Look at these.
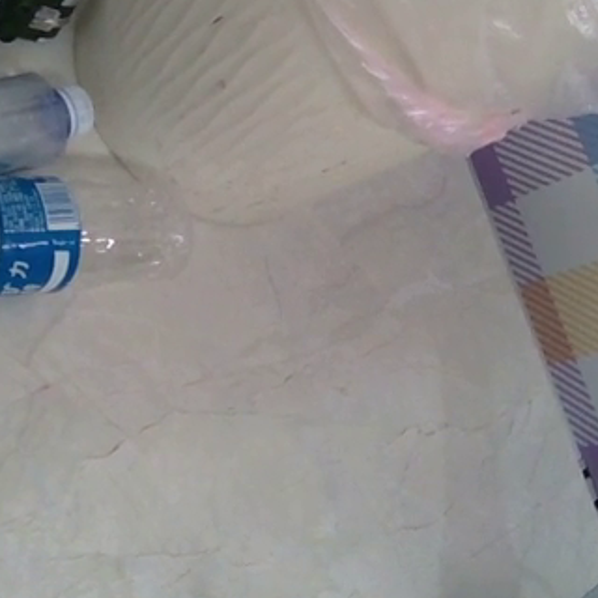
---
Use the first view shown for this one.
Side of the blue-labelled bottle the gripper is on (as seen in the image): right
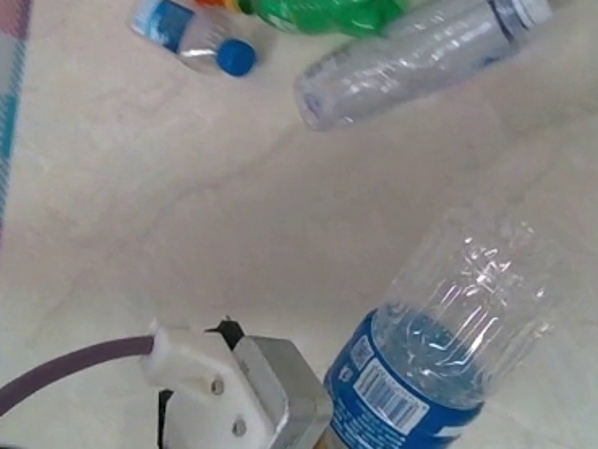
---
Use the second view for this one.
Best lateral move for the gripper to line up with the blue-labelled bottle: right.
